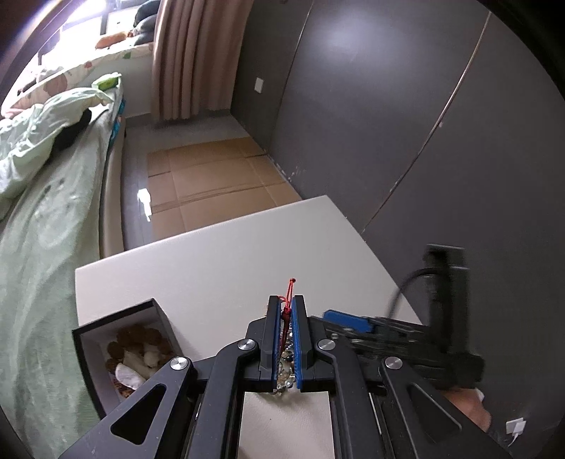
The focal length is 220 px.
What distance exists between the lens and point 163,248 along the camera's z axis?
0.252 meters

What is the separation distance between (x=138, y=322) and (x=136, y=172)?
1.056 meters

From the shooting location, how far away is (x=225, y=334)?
215 millimetres

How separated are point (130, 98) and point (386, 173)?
1.569 metres

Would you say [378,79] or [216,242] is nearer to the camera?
[216,242]

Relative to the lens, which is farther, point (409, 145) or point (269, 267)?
point (409, 145)

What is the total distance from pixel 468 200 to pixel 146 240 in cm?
104.5

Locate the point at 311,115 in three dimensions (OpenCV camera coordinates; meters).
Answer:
(0.113, -0.535, 0.779)

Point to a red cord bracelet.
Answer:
[286, 305]

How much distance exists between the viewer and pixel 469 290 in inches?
4.55

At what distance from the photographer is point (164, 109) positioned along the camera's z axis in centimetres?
106.1

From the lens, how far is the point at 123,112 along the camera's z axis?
2.791ft

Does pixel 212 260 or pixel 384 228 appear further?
pixel 384 228

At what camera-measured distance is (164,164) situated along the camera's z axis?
3.155ft

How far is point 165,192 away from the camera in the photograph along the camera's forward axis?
857 millimetres

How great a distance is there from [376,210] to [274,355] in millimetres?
700

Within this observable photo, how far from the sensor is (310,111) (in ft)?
2.553

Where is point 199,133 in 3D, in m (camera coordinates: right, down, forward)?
(-0.540, -0.714, 1.185)
